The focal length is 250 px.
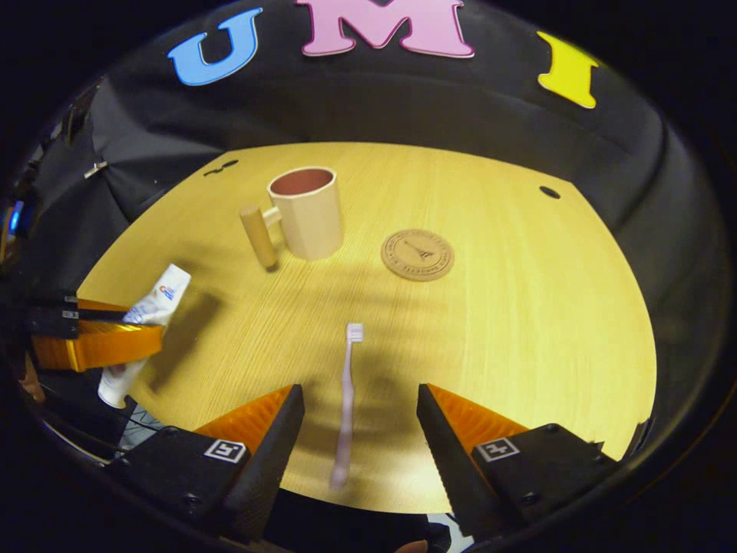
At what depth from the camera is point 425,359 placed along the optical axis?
21.1 cm

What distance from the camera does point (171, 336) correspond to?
0.23 m

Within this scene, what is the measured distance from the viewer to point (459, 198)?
398 millimetres

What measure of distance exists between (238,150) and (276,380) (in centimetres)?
83.6

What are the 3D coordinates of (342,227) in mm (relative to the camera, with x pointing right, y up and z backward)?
(-33, 71, -307)

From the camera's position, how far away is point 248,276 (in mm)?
293

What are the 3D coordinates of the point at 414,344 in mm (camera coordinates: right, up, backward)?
(44, -72, -223)

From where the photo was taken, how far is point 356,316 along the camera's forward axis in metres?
0.25

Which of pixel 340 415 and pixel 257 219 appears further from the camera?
pixel 257 219

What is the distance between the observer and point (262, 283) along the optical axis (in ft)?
0.93

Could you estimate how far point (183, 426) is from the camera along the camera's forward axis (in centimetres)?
15.2

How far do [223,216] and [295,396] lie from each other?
411mm

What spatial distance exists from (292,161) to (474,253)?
483mm

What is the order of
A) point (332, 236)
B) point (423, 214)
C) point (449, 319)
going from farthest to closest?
1. point (423, 214)
2. point (332, 236)
3. point (449, 319)

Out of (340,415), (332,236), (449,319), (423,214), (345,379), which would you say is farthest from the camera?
(423,214)

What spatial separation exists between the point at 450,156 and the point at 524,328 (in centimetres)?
52.7

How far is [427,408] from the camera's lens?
11.5 cm

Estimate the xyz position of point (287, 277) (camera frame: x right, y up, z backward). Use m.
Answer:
(-0.099, -0.001, -0.290)

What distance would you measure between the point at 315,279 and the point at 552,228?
0.40 meters

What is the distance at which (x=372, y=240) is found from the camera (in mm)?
329

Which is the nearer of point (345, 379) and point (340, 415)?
point (340, 415)

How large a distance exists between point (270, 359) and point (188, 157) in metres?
0.90

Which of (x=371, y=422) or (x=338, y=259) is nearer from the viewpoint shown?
(x=371, y=422)
